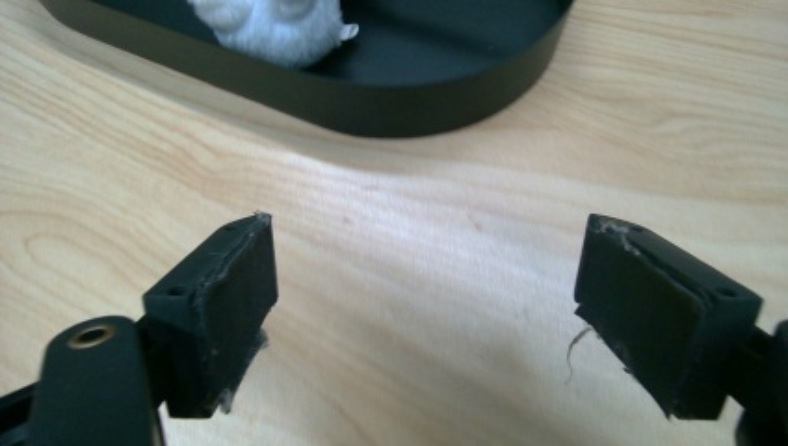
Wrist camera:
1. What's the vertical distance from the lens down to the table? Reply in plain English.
The lens's height over the table is 132 mm.
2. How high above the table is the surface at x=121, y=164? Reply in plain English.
The surface at x=121, y=164 is 0 mm above the table.
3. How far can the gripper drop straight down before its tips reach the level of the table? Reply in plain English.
The fingertips are 28 mm off the table.
